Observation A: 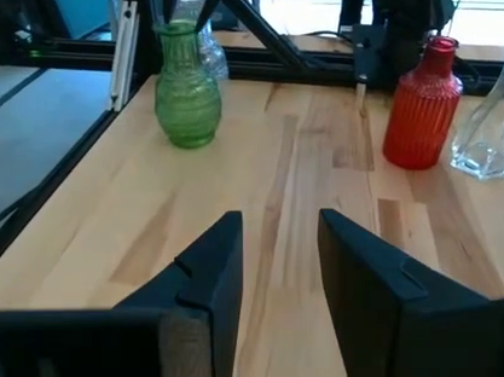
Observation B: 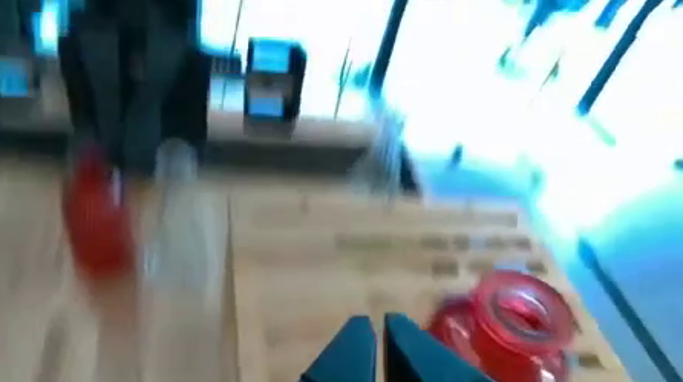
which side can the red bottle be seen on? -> left
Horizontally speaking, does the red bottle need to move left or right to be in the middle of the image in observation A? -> left
